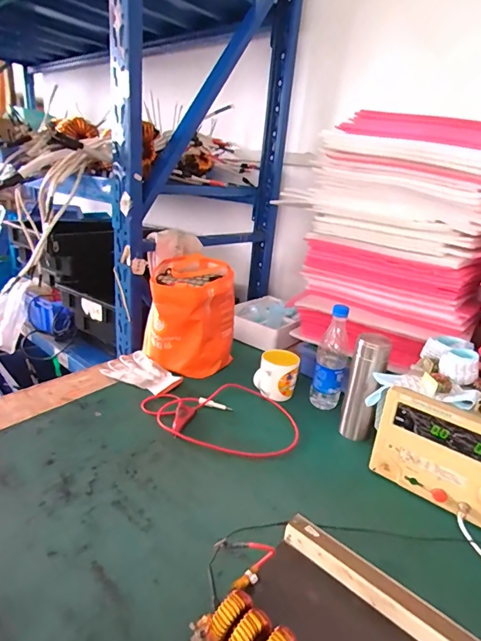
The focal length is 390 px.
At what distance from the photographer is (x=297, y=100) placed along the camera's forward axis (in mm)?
1224

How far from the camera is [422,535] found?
1.832ft

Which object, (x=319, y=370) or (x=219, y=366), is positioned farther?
(x=219, y=366)

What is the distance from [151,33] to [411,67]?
807mm

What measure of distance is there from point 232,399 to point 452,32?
3.943ft

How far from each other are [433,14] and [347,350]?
39.76 inches

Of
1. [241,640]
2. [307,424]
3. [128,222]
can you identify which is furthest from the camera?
[128,222]

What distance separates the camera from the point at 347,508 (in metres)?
0.597

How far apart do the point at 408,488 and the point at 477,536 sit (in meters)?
0.109

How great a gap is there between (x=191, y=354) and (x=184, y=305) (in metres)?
0.130

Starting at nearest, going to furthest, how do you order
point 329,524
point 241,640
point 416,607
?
point 241,640 → point 416,607 → point 329,524

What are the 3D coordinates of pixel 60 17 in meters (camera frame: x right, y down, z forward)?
(-0.487, -0.822, 1.061)

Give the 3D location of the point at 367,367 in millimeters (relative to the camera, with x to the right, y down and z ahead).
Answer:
(231, 85, 714)

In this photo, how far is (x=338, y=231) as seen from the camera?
0.968 m

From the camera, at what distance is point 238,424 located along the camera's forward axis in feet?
2.595

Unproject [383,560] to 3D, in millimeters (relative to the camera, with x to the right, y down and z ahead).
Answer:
(195, 329, 536)

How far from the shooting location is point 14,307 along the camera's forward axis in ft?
4.722

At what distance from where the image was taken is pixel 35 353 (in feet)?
6.088

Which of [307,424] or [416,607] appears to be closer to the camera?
[416,607]

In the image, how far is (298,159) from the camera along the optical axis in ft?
4.180

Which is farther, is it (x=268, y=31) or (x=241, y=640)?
(x=268, y=31)

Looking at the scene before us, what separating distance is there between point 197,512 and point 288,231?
0.950m

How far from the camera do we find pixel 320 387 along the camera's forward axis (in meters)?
0.838
